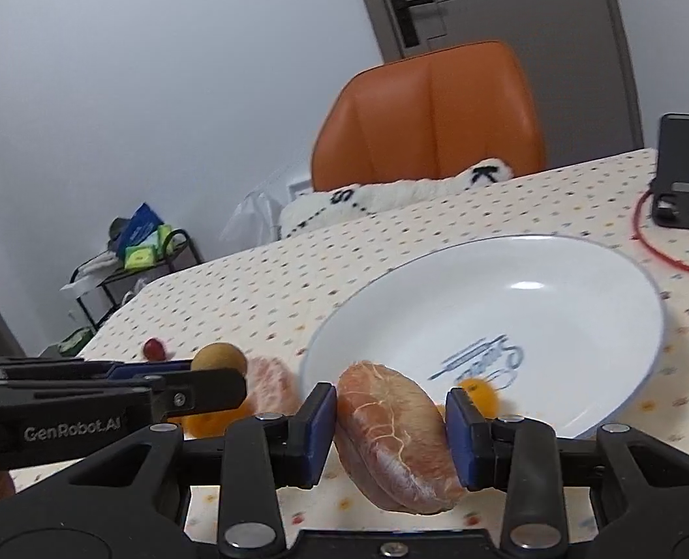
At what distance from the camera does pixel (151, 114) appear? Round it. Answer: Around 6 ft
is pixel (445, 426) behind pixel (549, 200) depth-wise
Yes or no? Answer: No
is pixel (235, 189) nearer to camera compared to pixel (280, 7)
Yes or no? Answer: No
How far do you reckon pixel (280, 7) is from pixel (558, 114)? Round it. Answer: Around 4 ft
Camera distance of pixel (254, 34)? Round it. Answer: Around 5 ft
Estimate the camera's range to pixel (558, 114). Round it. Answer: Around 5 ft
